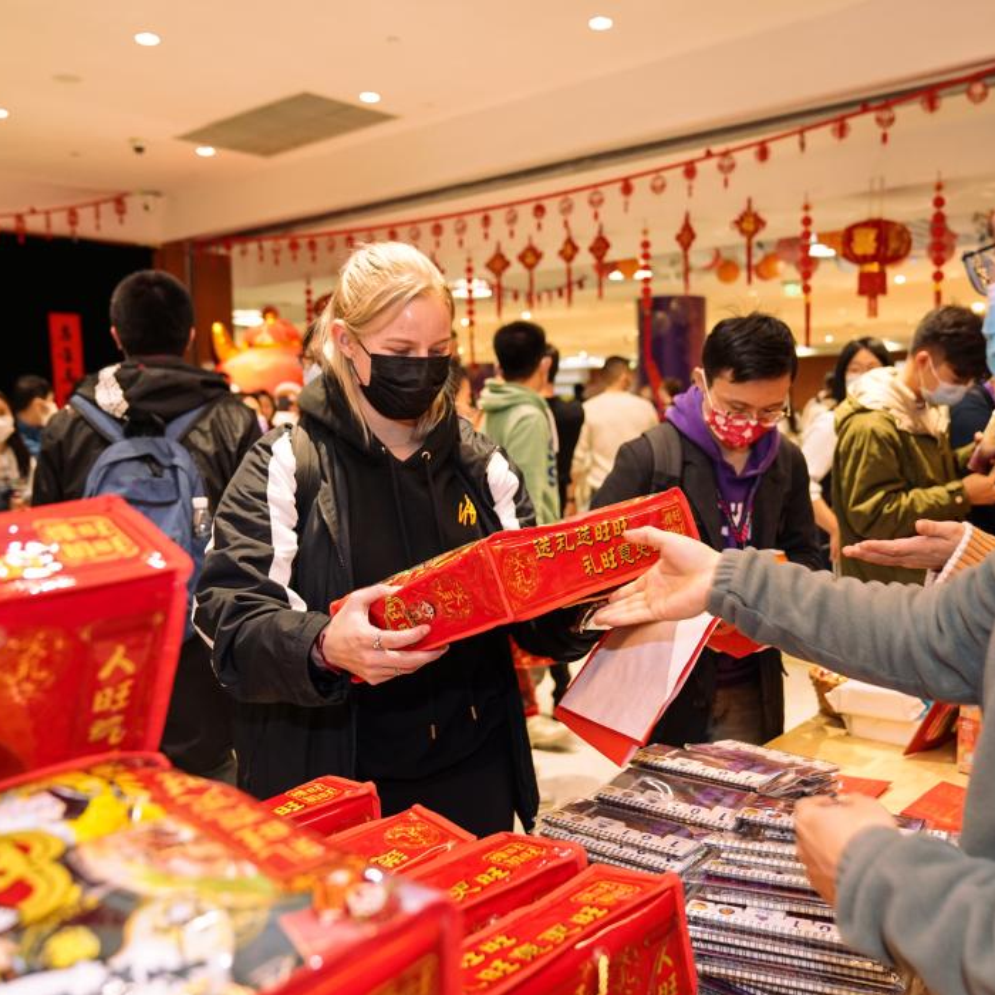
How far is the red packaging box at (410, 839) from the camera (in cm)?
109.8
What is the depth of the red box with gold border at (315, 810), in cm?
117.3
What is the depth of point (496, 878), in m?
0.98
